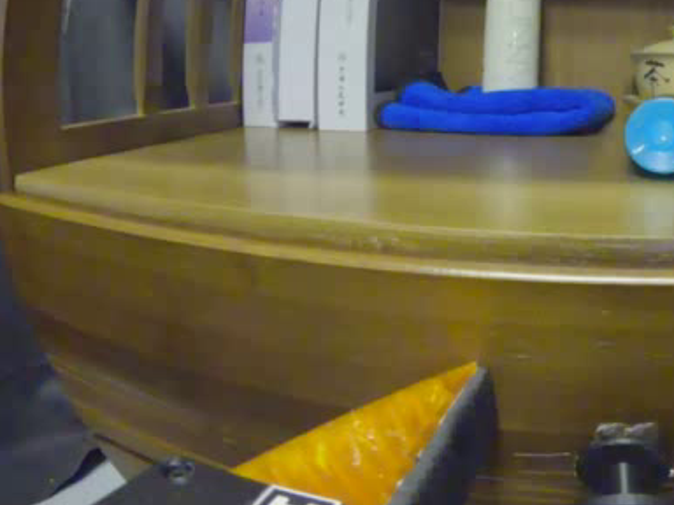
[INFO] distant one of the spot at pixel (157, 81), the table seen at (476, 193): the spot at pixel (157, 81)
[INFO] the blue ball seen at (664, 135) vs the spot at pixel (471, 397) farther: the blue ball seen at (664, 135)
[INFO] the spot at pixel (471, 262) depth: 136 mm
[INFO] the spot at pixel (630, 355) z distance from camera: 122 mm
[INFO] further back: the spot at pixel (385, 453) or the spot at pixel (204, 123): the spot at pixel (204, 123)
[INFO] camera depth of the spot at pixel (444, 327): 141 mm
